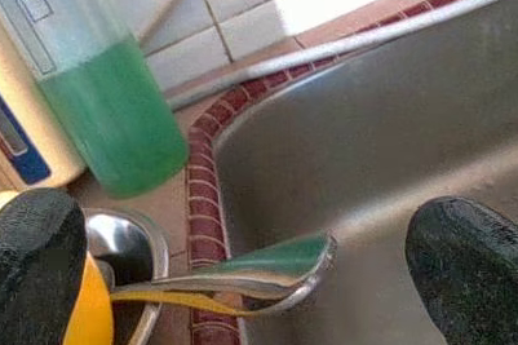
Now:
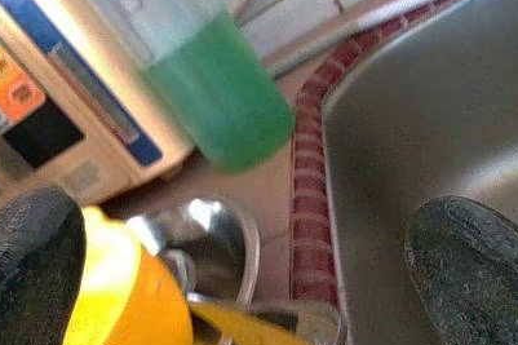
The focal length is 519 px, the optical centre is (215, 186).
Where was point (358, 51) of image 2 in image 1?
[247, 96]
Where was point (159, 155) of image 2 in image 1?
[47, 173]
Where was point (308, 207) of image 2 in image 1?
[204, 230]
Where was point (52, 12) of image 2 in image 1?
out of view
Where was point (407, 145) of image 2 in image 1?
[286, 188]
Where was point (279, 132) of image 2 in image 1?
[173, 161]
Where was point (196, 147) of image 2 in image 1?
[87, 168]
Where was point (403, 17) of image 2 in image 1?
[288, 72]
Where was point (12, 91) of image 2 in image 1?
out of view
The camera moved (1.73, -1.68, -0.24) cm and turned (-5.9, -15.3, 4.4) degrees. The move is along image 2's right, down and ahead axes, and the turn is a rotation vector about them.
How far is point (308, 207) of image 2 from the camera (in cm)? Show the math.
Match in image 1: (204, 230)
Lens distortion: small
Without the rotation = (204, 230) rotated by (5.9, 15.3, -4.4) degrees = (346, 172)
Shift in x = 346 - 308 = 38 px
Pixels from centre = 346 - 215 = 131 px
Depth = (focal length * move right - pixels from centre * move ahead) / shift = (519 * 1.73 - 131 * (-0.24)) / 38 = (897.87 - (-31.44)) / 38 = 929.31 / 38 = 24.5 cm
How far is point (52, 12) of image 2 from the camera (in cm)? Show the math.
Match in image 1: out of view, so can't triangulate
Depth: about 28.3 cm
